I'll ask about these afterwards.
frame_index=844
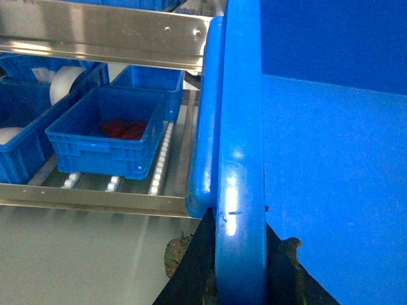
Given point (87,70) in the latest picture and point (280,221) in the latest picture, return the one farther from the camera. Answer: point (87,70) in the latest picture
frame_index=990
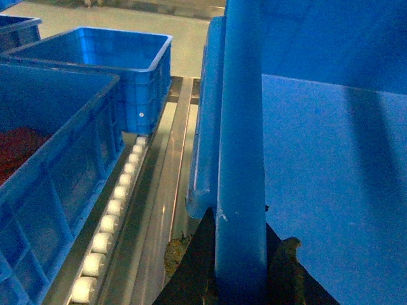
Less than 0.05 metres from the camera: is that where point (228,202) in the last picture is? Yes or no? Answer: no
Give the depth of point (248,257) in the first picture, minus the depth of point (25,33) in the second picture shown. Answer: -0.746 metres
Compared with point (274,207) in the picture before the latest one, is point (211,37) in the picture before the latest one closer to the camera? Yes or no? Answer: yes
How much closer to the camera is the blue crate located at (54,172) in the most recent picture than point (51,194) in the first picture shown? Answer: 0.545 metres
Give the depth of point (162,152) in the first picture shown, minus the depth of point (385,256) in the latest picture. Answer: 0.855 metres
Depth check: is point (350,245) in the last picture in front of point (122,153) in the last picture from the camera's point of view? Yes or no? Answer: yes
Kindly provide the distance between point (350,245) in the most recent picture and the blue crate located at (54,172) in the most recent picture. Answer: 0.327 metres
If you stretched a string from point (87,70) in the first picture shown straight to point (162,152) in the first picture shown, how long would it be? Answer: 0.576 metres
